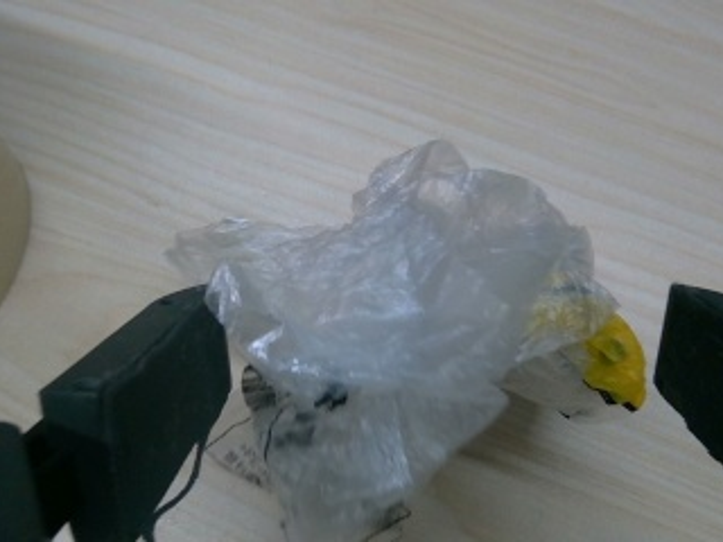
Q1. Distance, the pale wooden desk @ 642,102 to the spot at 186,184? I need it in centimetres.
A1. 19.0

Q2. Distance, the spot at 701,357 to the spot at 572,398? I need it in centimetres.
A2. 3.8

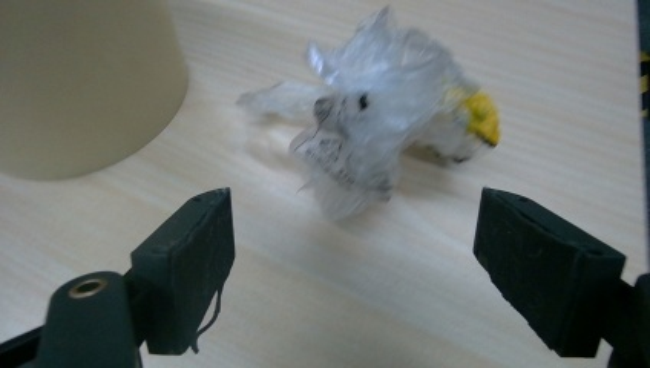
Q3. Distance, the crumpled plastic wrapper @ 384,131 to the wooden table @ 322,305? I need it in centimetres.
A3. 8.6

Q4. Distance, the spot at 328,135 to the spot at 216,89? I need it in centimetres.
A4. 12.8

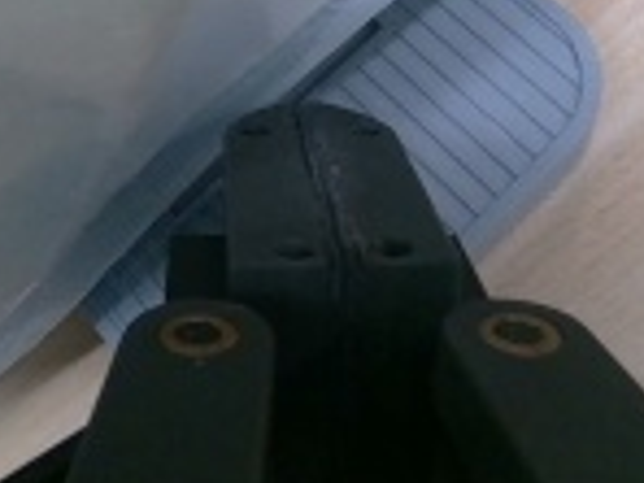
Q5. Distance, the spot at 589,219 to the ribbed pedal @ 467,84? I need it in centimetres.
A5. 2.2

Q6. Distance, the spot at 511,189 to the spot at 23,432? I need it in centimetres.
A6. 7.4

